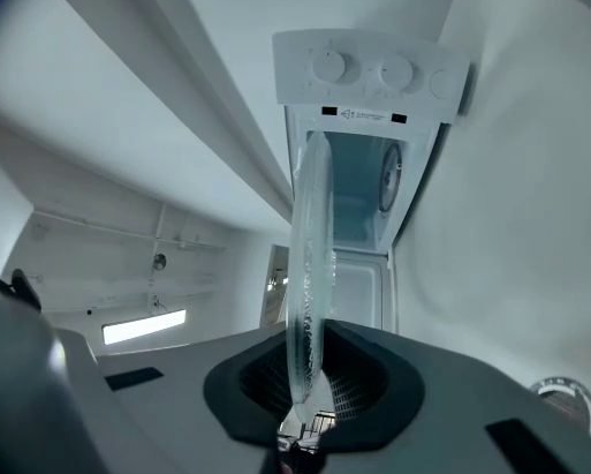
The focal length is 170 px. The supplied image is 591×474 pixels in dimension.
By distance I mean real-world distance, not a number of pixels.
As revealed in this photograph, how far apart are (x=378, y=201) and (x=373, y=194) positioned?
0.058 m

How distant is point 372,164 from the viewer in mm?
504

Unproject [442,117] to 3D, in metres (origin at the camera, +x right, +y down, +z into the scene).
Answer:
(0.185, -0.159, 0.150)

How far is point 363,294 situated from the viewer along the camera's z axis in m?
0.374

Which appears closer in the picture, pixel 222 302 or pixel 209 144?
pixel 209 144

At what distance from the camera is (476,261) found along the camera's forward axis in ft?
0.425

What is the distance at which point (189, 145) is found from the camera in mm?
662

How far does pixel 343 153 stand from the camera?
1.680 ft

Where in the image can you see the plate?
[305,254]

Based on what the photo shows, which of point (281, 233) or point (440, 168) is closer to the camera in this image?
point (440, 168)

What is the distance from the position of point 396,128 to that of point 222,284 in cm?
391.2

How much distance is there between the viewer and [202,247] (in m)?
3.080

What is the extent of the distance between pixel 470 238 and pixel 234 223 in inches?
111.91

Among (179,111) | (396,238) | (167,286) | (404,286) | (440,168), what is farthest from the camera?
(167,286)

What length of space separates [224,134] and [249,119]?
141 mm

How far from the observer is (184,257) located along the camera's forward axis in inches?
109.00

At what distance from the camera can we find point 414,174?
0.252 meters

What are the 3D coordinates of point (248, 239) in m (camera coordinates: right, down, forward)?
(-0.978, 0.047, 3.591)
